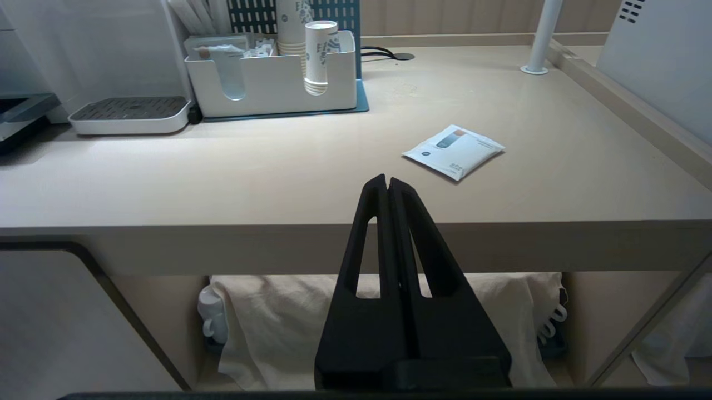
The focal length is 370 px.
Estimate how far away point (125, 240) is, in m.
0.456
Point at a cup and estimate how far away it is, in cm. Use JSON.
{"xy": [322, 29], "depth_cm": 57.2}
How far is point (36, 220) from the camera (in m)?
0.450
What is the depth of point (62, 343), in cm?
60.2
